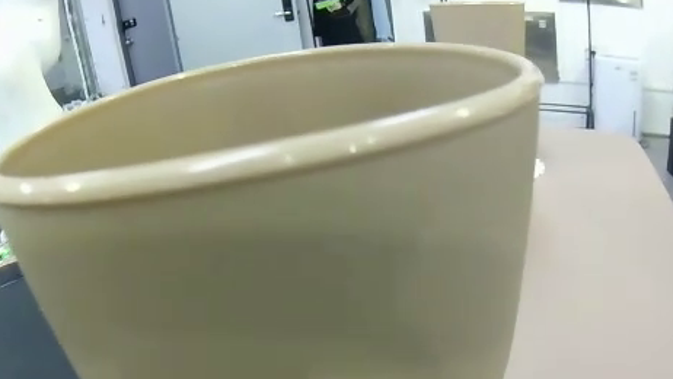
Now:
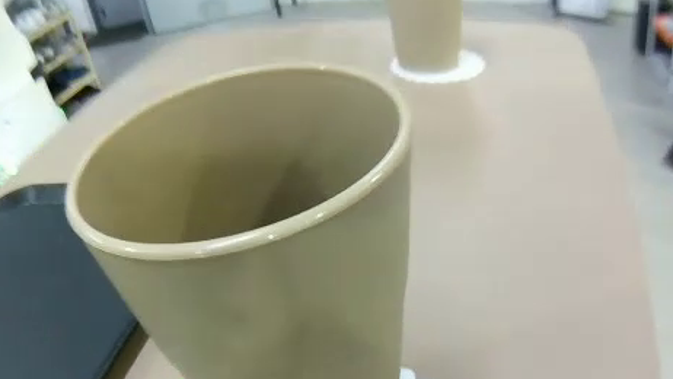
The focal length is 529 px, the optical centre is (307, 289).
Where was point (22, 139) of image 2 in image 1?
hidden
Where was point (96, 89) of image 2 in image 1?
hidden
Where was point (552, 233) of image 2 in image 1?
[637, 341]
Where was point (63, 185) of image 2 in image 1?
hidden
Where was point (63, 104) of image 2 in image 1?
hidden
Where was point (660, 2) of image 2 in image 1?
out of view
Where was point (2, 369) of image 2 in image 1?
out of view
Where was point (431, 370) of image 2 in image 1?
out of view
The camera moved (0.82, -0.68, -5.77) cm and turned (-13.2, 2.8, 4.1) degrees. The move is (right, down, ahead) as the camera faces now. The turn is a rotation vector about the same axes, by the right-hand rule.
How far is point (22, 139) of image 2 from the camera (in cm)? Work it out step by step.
In image 1: hidden, so can't triangulate
Depth ≈ 67.8 cm
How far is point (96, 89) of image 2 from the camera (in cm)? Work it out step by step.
In image 1: hidden, so can't triangulate
Depth ≈ 312.8 cm
